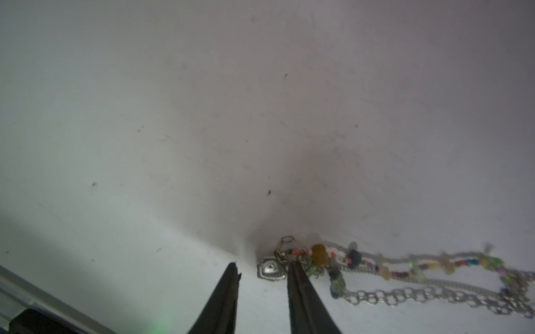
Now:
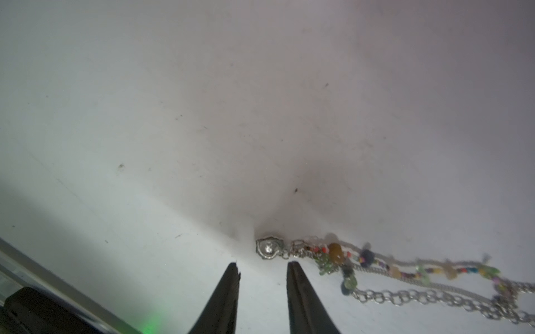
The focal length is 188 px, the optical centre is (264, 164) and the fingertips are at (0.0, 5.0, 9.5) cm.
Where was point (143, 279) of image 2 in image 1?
[133, 294]
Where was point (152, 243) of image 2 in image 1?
[136, 258]
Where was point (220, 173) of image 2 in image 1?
[190, 182]
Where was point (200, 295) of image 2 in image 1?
[190, 307]
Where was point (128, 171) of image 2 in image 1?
[101, 188]
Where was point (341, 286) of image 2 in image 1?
[330, 289]
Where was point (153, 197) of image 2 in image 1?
[128, 212]
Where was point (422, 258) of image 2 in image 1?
[415, 254]
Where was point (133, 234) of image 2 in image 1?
[117, 251]
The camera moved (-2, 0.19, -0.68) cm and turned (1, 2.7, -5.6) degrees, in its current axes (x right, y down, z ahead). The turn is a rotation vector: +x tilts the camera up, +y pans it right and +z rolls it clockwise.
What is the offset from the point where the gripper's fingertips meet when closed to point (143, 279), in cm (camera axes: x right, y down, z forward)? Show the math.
Match in image 1: (133, 294)
Lens distortion: small
With the camera's turn undone = (133, 294) rotated by (-1, -2.7, 5.6) degrees = (105, 289)
Disparity in x = 105 − 143 = -38 px
Pixels from centre = 105 − 264 = -159 px
Depth = (focal length × move right − pixels from centre × move ahead) ÷ disparity = (188 × (-2) − (-159) × (-0.68)) ÷ (-38) = (-376 − 108.12) ÷ (-38) = -484.12 ÷ (-38) = 12.7 cm
Right of the camera ≈ -8.2 cm
Down from the camera ≈ 7.3 cm
Offset = (right, down, depth) − fingertips = (-8.2, 7.3, 12.7) − (0.0, 5.0, 9.5) = (-8.2, 2.3, 3.2) cm
Would closing now pinch that exact spot? no
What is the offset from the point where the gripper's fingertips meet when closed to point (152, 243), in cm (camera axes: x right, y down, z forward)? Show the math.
Match in image 1: (136, 258)
Lens distortion: small
With the camera's turn undone = (136, 258) rotated by (-1, -2.7, 5.6) degrees = (112, 252)
Disparity in x = 112 − 152 = -40 px
Pixels from centre = 112 − 264 = -152 px
Depth = (focal length × move right − pixels from centre × move ahead) ÷ disparity = (188 × (-2) − (-152) × (-0.68)) ÷ (-40) = (-376 − 103.36) ÷ (-40) = -479.36 ÷ (-40) = 12.0 cm
Right of the camera ≈ -7.1 cm
Down from the camera ≈ 4.7 cm
Offset = (right, down, depth) − fingertips = (-7.1, 4.7, 12.0) − (0.0, 5.0, 9.5) = (-7.1, -0.3, 2.5) cm
Would closing now pinch that exact spot? no
